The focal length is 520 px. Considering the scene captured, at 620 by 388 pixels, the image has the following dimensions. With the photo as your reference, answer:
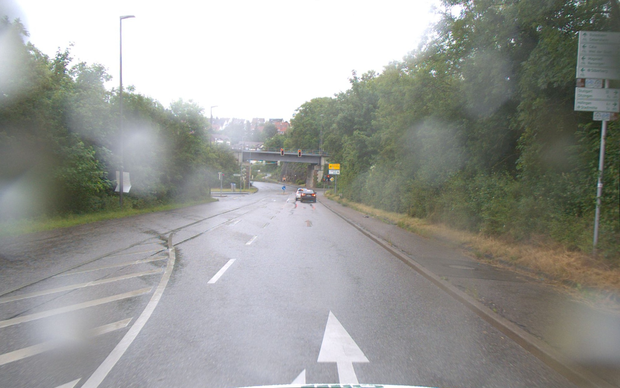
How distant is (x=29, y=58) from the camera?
63.5 feet

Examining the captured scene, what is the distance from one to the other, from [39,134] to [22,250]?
33.3 feet

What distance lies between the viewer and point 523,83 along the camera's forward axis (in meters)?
12.9

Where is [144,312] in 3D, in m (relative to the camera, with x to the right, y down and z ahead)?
(-2.10, 1.42, 6.40)

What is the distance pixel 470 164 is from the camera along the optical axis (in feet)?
57.8

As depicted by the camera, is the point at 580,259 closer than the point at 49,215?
Yes

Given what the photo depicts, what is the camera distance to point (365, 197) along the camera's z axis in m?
45.9

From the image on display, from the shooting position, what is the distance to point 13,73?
65.7 feet

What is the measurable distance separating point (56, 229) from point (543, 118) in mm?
15945

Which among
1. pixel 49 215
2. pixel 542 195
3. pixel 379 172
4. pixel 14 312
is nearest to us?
pixel 14 312

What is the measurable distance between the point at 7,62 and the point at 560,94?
18.6 metres

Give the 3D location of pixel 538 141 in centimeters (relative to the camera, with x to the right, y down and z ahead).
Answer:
(524, -109, 1223)

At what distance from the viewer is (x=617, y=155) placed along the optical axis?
388 inches

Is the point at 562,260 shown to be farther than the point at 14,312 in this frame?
Yes

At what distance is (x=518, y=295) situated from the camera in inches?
297

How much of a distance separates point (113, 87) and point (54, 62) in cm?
981

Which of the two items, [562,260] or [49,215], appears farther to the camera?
[49,215]

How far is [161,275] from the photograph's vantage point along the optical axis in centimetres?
904

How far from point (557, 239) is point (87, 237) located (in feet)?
41.6

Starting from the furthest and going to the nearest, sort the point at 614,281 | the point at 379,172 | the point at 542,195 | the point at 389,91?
the point at 379,172 > the point at 389,91 > the point at 542,195 > the point at 614,281

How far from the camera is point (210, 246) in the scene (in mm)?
13249

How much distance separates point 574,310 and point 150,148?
1361 inches

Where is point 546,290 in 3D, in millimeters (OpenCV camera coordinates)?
(3586, 1468, 8080)
